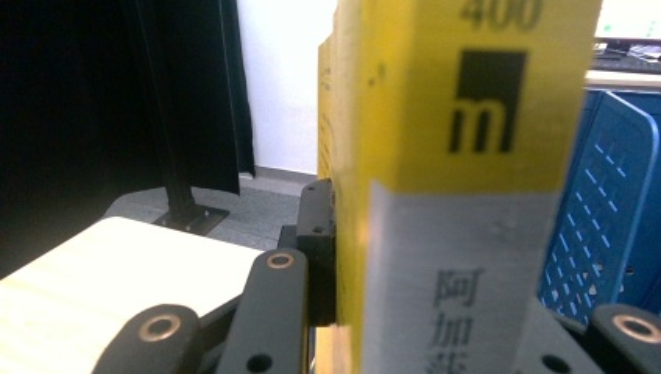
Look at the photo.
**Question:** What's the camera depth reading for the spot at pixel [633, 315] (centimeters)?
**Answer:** 6

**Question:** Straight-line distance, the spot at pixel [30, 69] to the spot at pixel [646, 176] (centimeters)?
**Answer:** 148

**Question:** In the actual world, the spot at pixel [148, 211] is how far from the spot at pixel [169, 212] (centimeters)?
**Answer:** 15

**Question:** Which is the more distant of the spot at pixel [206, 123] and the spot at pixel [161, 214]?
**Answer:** spot at pixel [161, 214]

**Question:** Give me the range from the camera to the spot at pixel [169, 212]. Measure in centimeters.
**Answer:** 172

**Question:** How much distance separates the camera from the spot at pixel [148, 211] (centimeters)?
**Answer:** 177

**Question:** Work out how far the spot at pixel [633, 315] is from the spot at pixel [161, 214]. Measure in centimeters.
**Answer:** 192

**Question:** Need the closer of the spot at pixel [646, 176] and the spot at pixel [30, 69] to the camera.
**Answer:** spot at pixel [646, 176]

